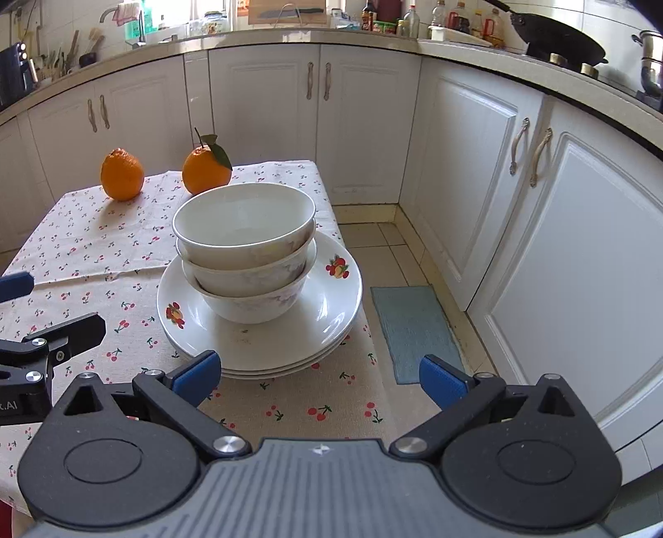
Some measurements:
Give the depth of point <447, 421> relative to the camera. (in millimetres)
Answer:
65
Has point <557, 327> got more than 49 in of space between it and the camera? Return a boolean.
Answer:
False
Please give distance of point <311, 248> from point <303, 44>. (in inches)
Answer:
38.3
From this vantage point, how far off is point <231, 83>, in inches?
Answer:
34.4
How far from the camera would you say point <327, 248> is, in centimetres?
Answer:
31.5
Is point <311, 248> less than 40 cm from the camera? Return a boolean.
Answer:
True
